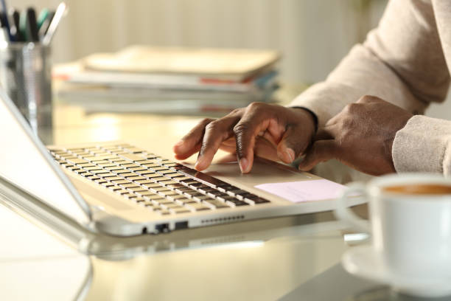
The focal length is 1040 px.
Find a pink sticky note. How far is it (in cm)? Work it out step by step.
Pixel: (304, 189)
Edge pixels: (255, 187), (343, 190)
Apparent span = sqrt((343 - 255)^2 + (190 - 187)^2) = 88 px
Actual span ≈ 7.7 cm
Depth = focal length * actual span / apparent span = 1040 * 7.7 / 88 = 91.0 cm
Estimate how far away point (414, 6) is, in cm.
133.5
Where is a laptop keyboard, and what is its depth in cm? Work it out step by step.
Pixel: (152, 179)
Edge pixels: (51, 153), (269, 201)
Apparent span = sqrt((269 - 51)^2 + (201 - 153)^2) = 223 px
Actual span ≈ 20.4 cm
Depth = focal length * actual span / apparent span = 1040 * 20.4 / 223 = 95.1 cm
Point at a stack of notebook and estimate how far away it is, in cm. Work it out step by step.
Pixel: (170, 79)
Edge pixels: (57, 85), (276, 77)
Apparent span = sqrt((276 - 57)^2 + (85 - 77)^2) = 219 px
Actual span ≈ 33.3 cm
Depth = focal length * actual span / apparent span = 1040 * 33.3 / 219 = 158.1 cm
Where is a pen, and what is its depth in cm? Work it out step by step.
Pixel: (32, 25)
Edge pixels: (29, 7), (34, 41)
Apparent span = sqrt((34 - 29)^2 + (41 - 7)^2) = 34 px
Actual span ≈ 4.7 cm
Depth = focal length * actual span / apparent span = 1040 * 4.7 / 34 = 143.8 cm
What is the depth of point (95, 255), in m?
0.81
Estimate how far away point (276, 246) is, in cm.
82.6
